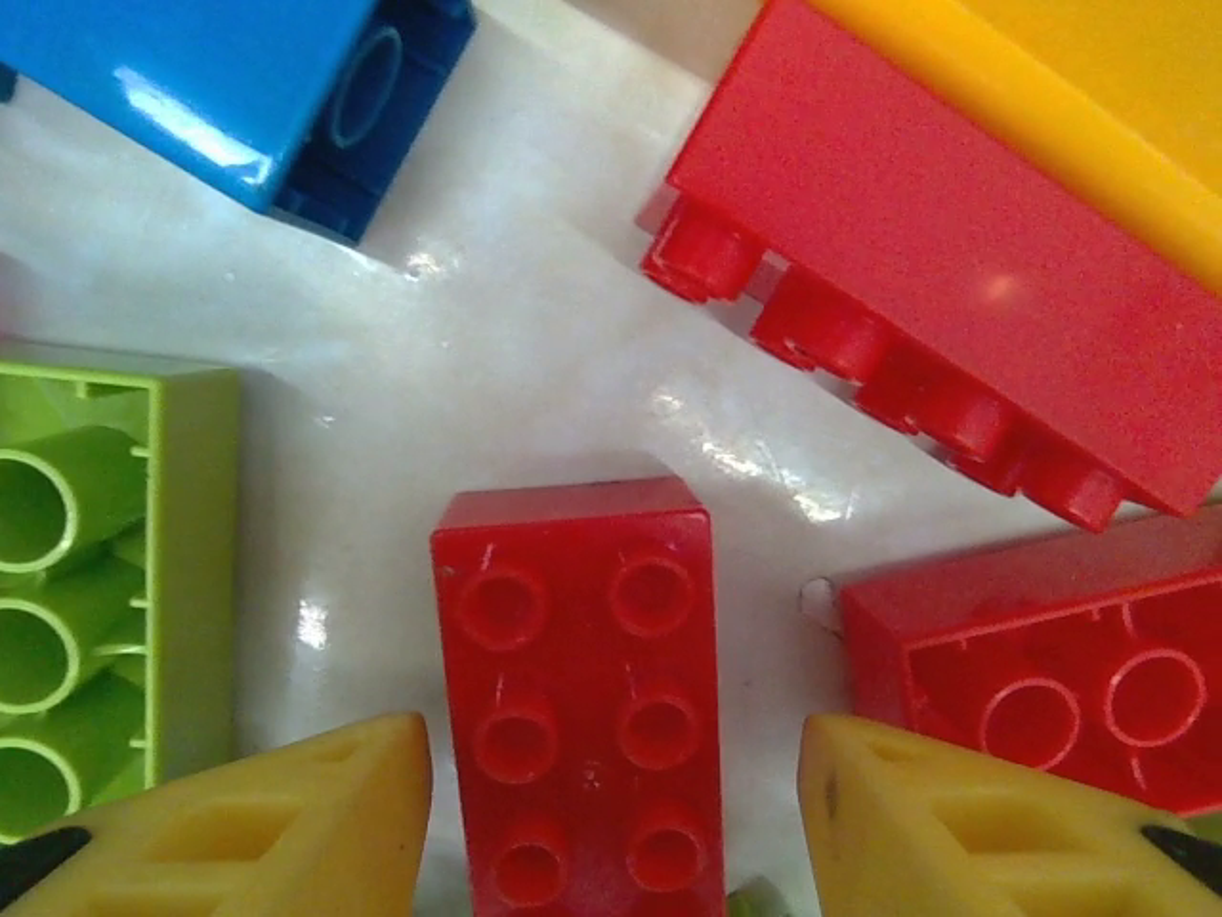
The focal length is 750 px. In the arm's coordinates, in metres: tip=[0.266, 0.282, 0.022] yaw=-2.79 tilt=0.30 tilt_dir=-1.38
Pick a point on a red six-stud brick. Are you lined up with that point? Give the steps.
Red six-stud brick: pixel (583, 709)
Spot straight below the gripper: (616, 750)
Error right in the picture ≈ -0.004 m
Error up in the picture ≈ 0.008 m
Picture right, in the arm's axes = (cos(yaw), sin(yaw)) = (cos(-2.79), sin(-2.79)) = (-0.939, -0.344)
Picture up, in the arm's axes = (-sin(yaw), cos(yaw)) = (0.344, -0.939)
Move = error right × picture right + error up × picture up = -0.004 × (-0.939, -0.344) + 0.008 × (0.344, -0.939) = (0.007, -0.006) m
Target = tip + move = (0.266, 0.282) + (0.007, -0.006) = (0.273, 0.276) m
Length of the move = √(0.007² + (-0.006)²) = 0.009 m
Lined up (within 0.02 m)? 0.009 < 0.02, so yes
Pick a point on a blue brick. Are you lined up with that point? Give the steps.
Blue brick: pixel (251, 98)
Spot straight below the gripper: (616, 750)
Error right in the picture ≈ -0.031 m
Error up in the picture ≈ 0.070 m
Picture right, in the arm's axes = (cos(yaw), sin(yaw)) = (cos(-2.79), sin(-2.79)) = (-0.939, -0.344)
Picture up, in the arm's axes = (-sin(yaw), cos(yaw)) = (0.344, -0.939)
Move = error right × picture right + error up × picture up = -0.031 × (-0.939, -0.344) + 0.070 × (0.344, -0.939) = (0.053, -0.055) m
Target = tip + move = (0.266, 0.282) + (0.053, -0.055) = (0.319, 0.227) m
Length of the move = √(0.053² + (-0.055)²) = 0.076 m
Lined up (within 0.02 m)? 0.076 ≥ 0.02, so no
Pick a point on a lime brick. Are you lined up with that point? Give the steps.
Lime brick: pixel (96, 595)
Spot straight below the gripper: (616, 750)
Error right in the picture ≈ -0.059 m
Error up in the picture ≈ 0.022 m
Picture right, in the arm's axes = (cos(yaw), sin(yaw)) = (cos(-2.79), sin(-2.79)) = (-0.939, -0.344)
Picture up, in the arm's axes = (-sin(yaw), cos(yaw)) = (0.344, -0.939)
Move = error right × picture right + error up × picture up = -0.059 × (-0.939, -0.344) + 0.022 × (0.344, -0.939) = (0.063, 0.000) m
Target = tip + move = (0.266, 0.282) + (0.063, 0.000) = (0.329, 0.282) m
Length of the move = √(0.063² + 0.000²) = 0.063 m
Lined up (within 0.02 m)? 0.063 ≥ 0.02, so no
